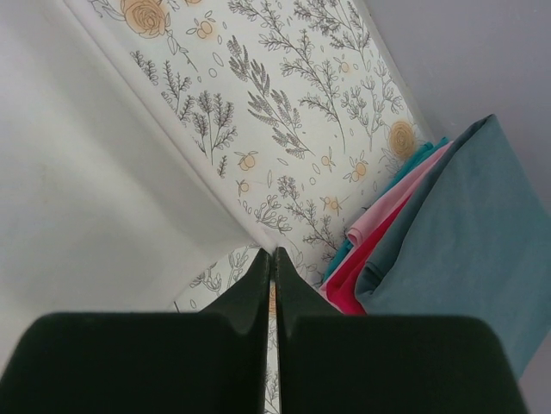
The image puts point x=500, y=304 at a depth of 27.8 centimeters.
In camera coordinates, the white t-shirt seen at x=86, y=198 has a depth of 20.3 centimeters.
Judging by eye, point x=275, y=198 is 27.4 centimeters from the camera.
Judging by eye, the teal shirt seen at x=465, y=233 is 25.8 centimeters from the camera.
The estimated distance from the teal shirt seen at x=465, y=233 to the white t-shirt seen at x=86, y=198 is 26.7 centimeters.
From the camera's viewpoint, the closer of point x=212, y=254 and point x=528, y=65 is point x=212, y=254.
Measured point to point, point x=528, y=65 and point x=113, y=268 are 36.1 centimeters apart.
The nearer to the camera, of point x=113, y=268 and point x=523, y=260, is point x=113, y=268.
